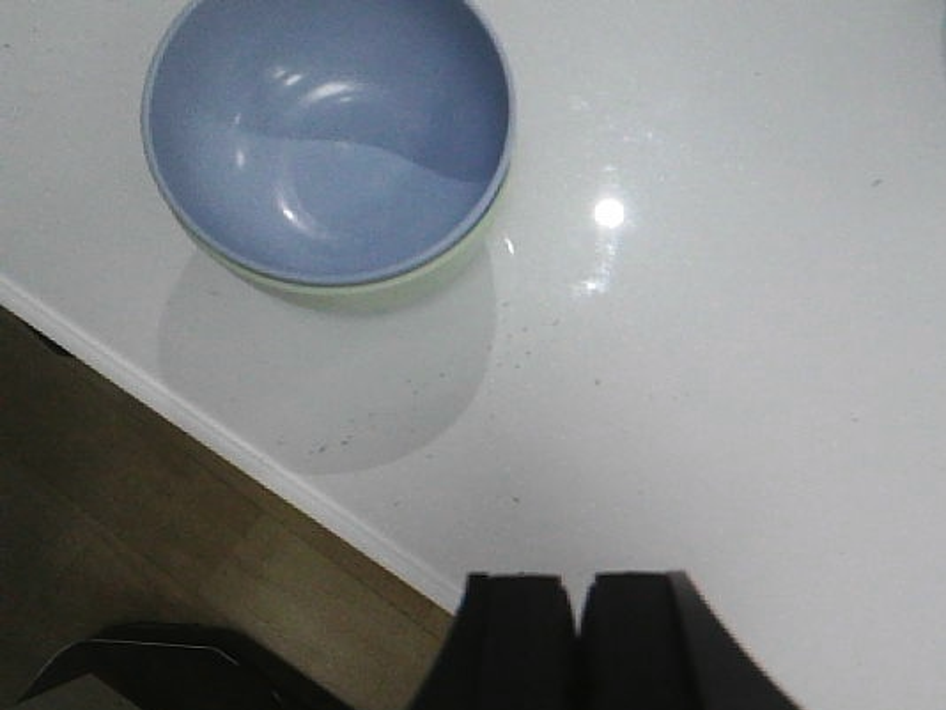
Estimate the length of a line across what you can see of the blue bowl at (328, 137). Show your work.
Actual span ≈ 13.0 cm
Edge pixels: (144, 145), (509, 145)
Apparent span = 509 - 144 = 365 px
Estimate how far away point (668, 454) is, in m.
0.359
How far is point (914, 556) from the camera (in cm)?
35.0
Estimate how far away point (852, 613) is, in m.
0.341
